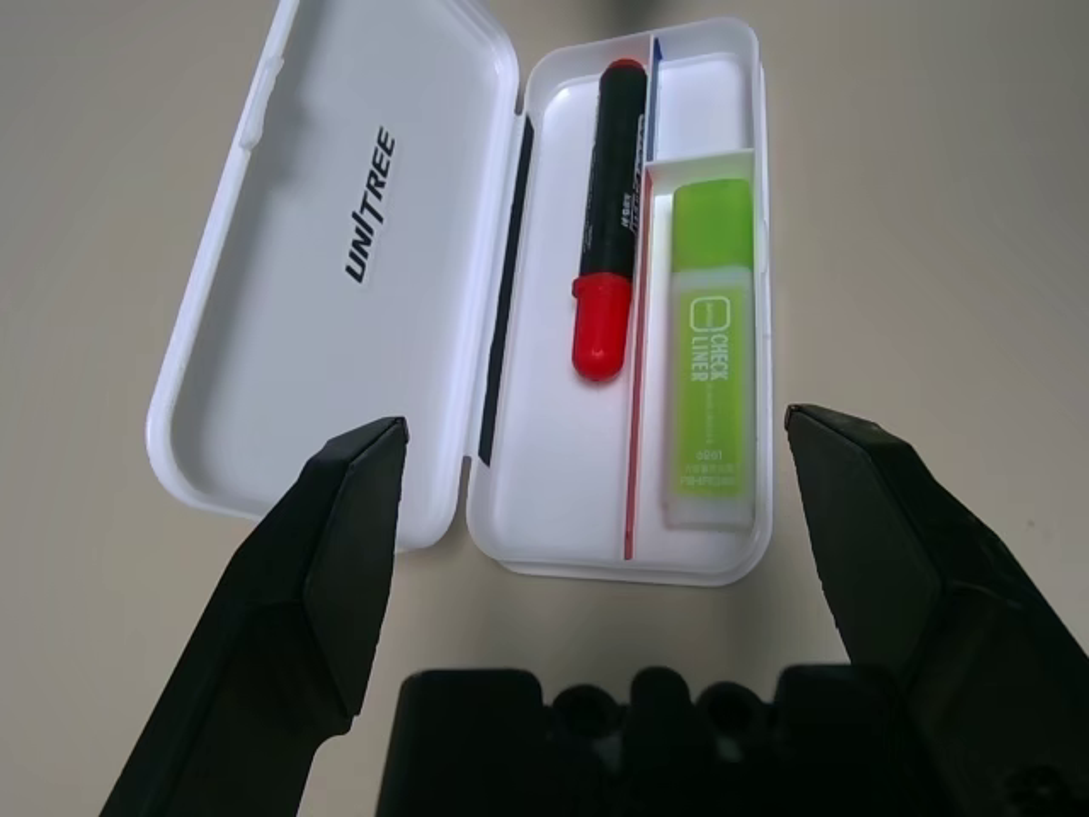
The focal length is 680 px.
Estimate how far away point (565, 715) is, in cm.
6.3
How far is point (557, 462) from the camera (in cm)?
20.5
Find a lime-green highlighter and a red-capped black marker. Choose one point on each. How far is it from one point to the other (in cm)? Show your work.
Lime-green highlighter: at (712, 361), depth ≈ 19.7 cm
Red-capped black marker: at (603, 285), depth ≈ 21.4 cm
Difference across the image ≈ 4.0 cm
Depth difference = 21.4 − 19.7 = 1.7 cm
Distance = √(difference across the image² + depth difference²) = √(4.0² + 1.7²) = 4.3 cm
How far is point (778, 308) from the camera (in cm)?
21.2
